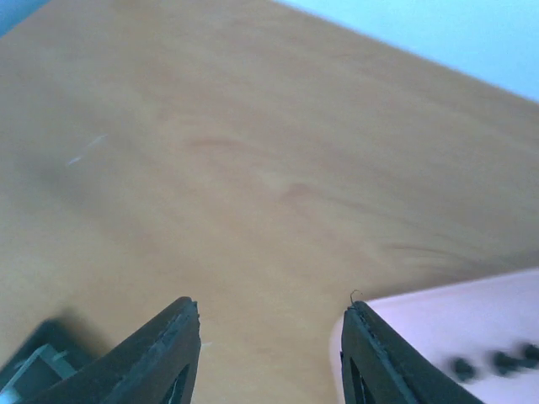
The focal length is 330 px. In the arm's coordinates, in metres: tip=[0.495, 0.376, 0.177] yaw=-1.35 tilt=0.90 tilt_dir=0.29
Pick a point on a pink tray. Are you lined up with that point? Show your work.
Pink tray: at (468, 320)
Going straight down, the gripper lands at: (294, 341)
Gap right in the image ~ 0.123 m
Gap up in the image ~ 0.014 m
Image right, in the arm's axes = (cos(yaw), sin(yaw)) = (cos(-1.35), sin(-1.35)) = (0.219, -0.976)
Image up, in the arm's axes = (-sin(yaw), cos(yaw)) = (0.976, 0.219)
Move = gap right * image right + gap up * image up = 0.123 * (0.219, -0.976) + 0.014 * (0.976, 0.219) = (0.041, -0.117) m
Target = tip + move = (0.495, 0.376) + (0.041, -0.117) = (0.536, 0.259) m
Distance to move = sqrt(0.041**2 + (-0.117)**2) = 0.124 m
Lined up (within 0.02 m)? 0.124 >= 0.02, so no
